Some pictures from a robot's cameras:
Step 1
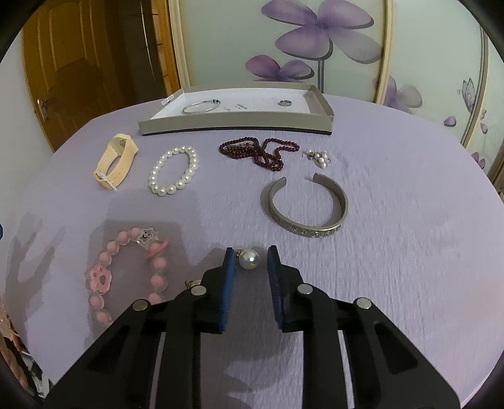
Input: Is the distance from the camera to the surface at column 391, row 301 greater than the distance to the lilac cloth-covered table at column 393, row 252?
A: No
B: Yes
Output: A: No
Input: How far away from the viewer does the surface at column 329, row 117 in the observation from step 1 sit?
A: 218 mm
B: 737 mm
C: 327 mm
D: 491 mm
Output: A: 218 mm
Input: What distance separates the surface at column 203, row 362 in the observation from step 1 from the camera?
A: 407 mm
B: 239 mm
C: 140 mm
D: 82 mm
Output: D: 82 mm
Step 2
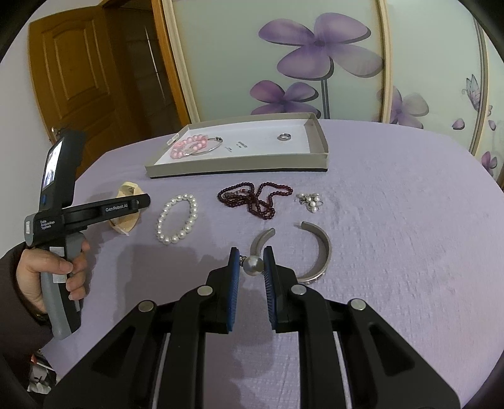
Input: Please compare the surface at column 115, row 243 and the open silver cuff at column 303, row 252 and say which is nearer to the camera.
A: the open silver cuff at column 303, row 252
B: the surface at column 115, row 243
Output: A: the open silver cuff at column 303, row 252
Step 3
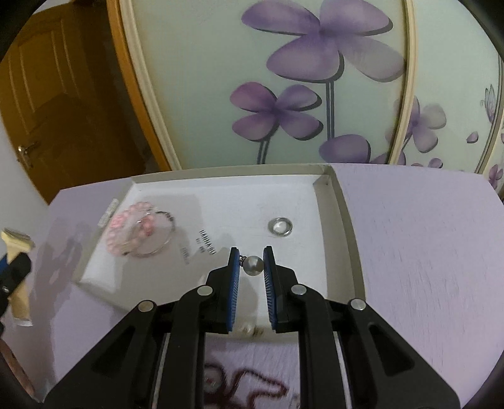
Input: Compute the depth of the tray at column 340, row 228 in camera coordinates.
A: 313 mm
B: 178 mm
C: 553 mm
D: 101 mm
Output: B: 178 mm
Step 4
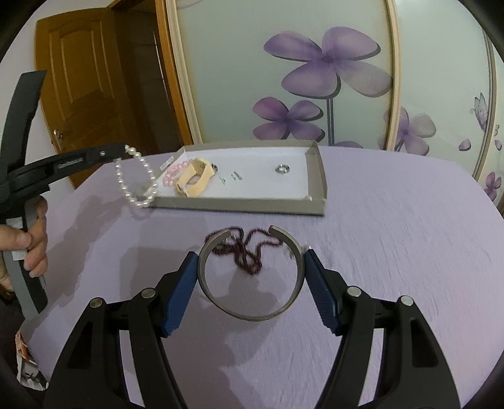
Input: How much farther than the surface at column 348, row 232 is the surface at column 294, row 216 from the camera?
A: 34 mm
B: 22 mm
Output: A: 34 mm
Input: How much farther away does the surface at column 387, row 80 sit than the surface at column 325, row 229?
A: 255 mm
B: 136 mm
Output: A: 255 mm
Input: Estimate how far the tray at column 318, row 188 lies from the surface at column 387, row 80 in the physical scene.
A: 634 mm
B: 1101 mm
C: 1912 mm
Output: A: 634 mm
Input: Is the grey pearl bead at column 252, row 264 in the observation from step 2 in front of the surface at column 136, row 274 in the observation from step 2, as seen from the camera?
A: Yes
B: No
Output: A: Yes
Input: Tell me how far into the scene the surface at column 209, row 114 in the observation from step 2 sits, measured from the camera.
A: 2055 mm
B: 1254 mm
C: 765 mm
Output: C: 765 mm
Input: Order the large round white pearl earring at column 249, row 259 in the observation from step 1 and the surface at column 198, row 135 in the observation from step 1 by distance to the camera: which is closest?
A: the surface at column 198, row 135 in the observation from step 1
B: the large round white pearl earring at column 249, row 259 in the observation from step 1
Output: B: the large round white pearl earring at column 249, row 259 in the observation from step 1
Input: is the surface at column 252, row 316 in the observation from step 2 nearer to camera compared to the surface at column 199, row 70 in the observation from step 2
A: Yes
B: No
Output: A: Yes
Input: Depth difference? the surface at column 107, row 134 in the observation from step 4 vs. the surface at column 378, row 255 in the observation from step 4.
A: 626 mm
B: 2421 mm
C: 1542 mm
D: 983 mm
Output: D: 983 mm
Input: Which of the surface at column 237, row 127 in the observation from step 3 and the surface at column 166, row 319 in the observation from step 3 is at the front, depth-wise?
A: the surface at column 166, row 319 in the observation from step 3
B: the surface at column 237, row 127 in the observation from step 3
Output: A: the surface at column 166, row 319 in the observation from step 3
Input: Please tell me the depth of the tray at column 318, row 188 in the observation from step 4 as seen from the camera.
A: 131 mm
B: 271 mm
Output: B: 271 mm
